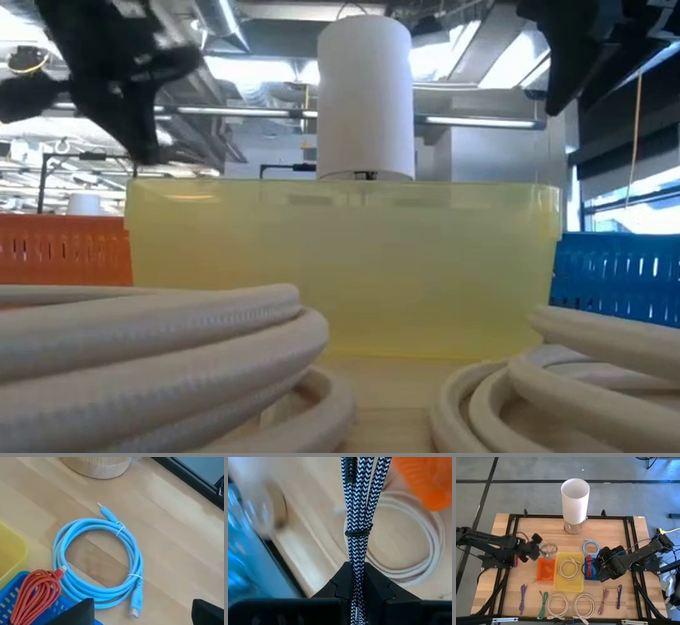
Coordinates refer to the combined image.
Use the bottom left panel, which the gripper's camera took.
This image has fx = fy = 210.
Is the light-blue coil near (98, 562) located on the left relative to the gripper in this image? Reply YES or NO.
YES

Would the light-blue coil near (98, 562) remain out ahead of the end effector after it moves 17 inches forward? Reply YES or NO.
NO

